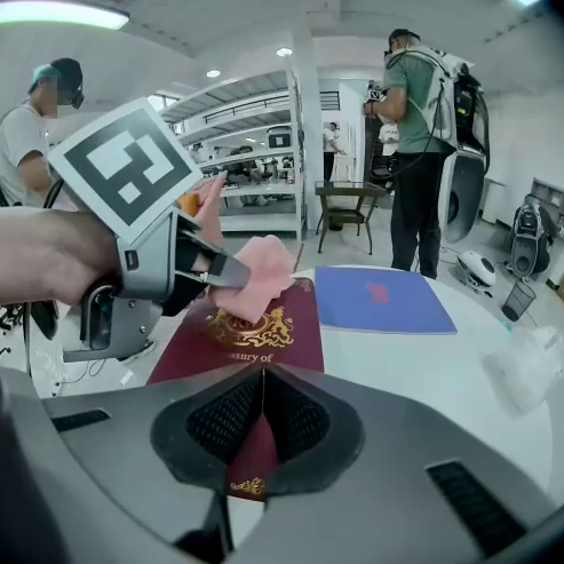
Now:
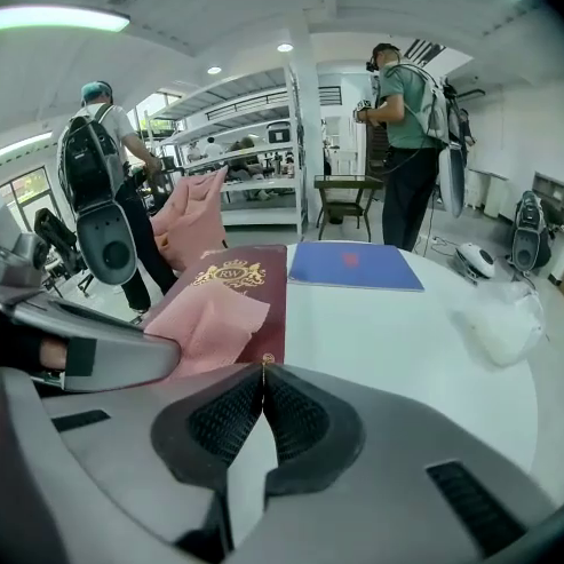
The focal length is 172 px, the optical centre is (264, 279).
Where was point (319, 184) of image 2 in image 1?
[321, 191]
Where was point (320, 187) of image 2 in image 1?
[322, 193]
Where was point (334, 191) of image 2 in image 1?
[335, 198]
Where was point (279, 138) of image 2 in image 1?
[280, 143]
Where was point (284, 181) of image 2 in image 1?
[282, 186]
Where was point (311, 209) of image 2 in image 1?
[311, 216]
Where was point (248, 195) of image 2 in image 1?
[246, 200]
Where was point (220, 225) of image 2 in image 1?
[218, 232]
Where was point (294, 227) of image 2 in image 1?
[294, 233]
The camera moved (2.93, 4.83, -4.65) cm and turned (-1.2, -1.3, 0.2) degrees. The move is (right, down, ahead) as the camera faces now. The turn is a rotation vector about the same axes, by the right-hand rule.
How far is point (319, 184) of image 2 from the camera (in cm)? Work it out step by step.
Match in image 1: (321, 191)
Lens distortion: too large to triangulate
Depth ≈ 132.7 cm
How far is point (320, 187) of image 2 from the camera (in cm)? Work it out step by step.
Match in image 1: (322, 193)
Lens distortion: too large to triangulate
Depth ≈ 133.8 cm
